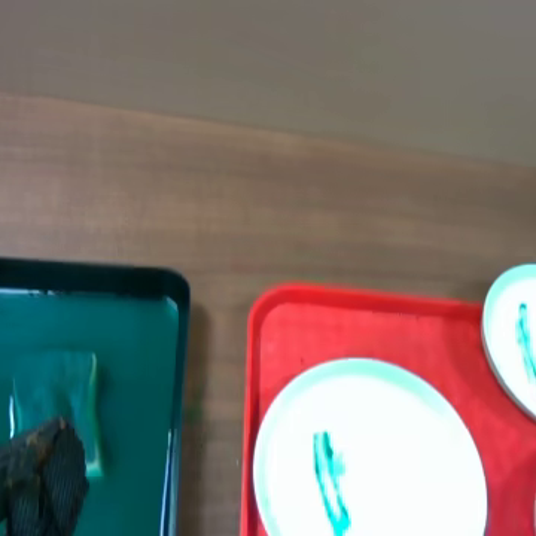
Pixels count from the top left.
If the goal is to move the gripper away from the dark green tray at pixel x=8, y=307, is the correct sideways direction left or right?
right
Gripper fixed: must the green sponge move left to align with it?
no
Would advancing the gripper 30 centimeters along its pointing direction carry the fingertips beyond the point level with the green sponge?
yes
